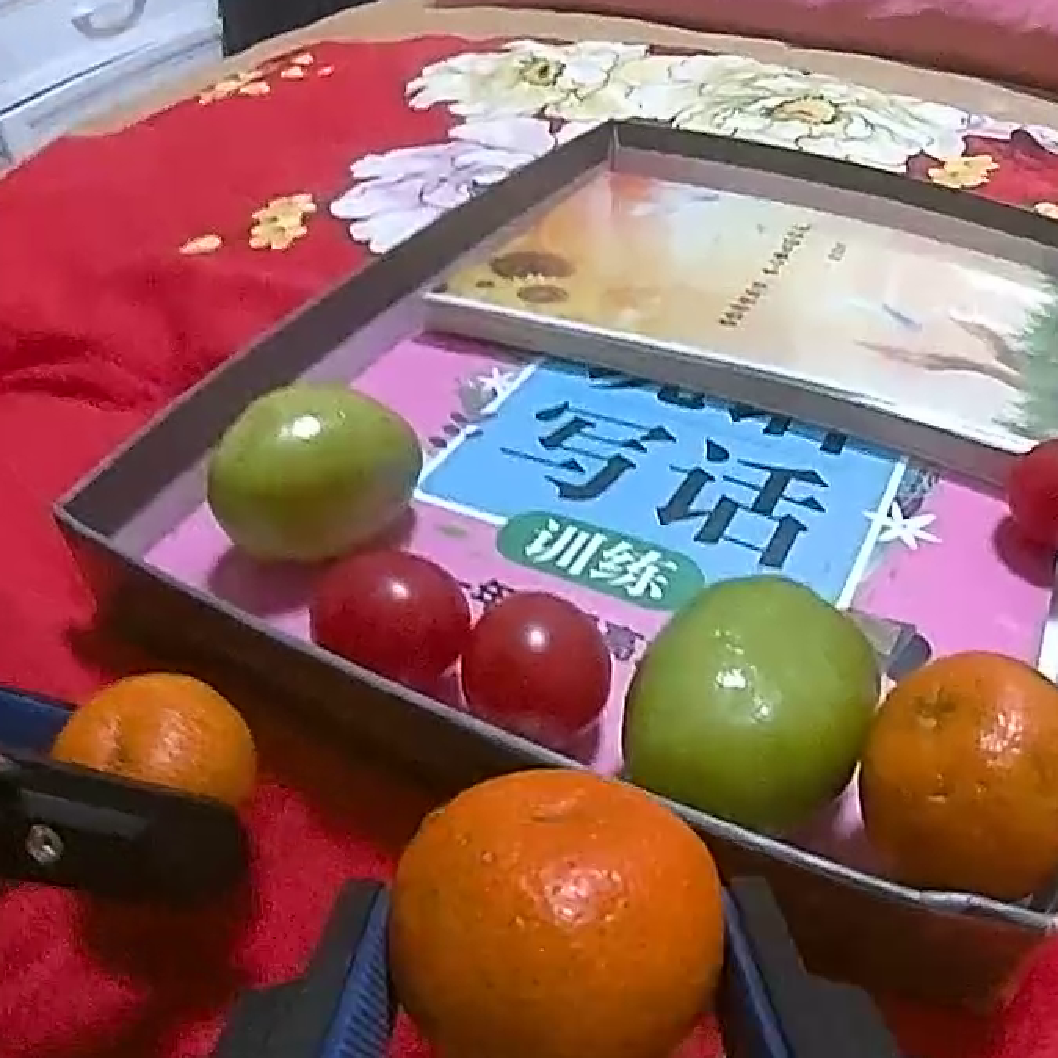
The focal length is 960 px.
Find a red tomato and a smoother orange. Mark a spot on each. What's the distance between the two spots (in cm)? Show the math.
Red tomato: at (383, 610), depth ~ 18.2 cm
Smoother orange: at (557, 934), depth ~ 9.8 cm
Gap in the image plane ~ 5.1 cm
Depth gap = 18.2 - 9.8 = 8.4 cm
Straight-line distance = sqrt(gap in the image plane**2 + depth gap**2) = sqrt(5.1**2 + 8.4**2) = 9.8 cm
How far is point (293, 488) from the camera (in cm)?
20.5
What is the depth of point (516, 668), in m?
0.177
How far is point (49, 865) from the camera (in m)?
0.119
